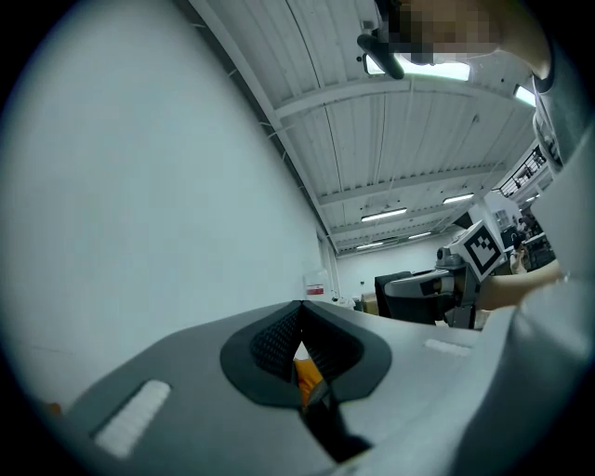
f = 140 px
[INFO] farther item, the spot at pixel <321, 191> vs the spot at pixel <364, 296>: spot at pixel <364, 296>
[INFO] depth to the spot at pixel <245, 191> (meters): 0.83
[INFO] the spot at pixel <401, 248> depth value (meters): 4.33
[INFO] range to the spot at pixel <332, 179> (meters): 2.28
